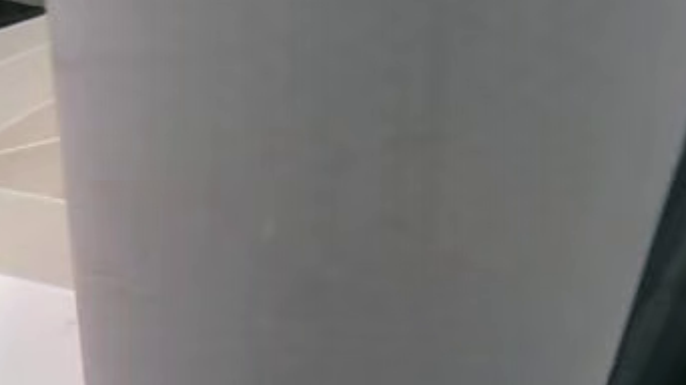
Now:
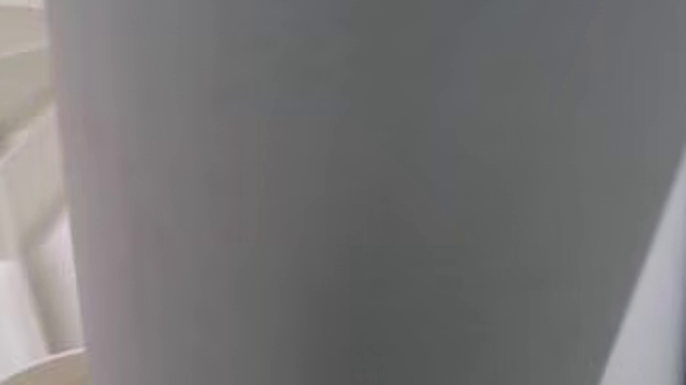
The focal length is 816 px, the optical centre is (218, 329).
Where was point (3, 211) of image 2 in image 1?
hidden
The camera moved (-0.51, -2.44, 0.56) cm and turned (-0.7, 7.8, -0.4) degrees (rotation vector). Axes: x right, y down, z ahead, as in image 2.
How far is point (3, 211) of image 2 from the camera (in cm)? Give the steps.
In image 1: hidden, so can't triangulate
Estimated depth ≈ 23.5 cm
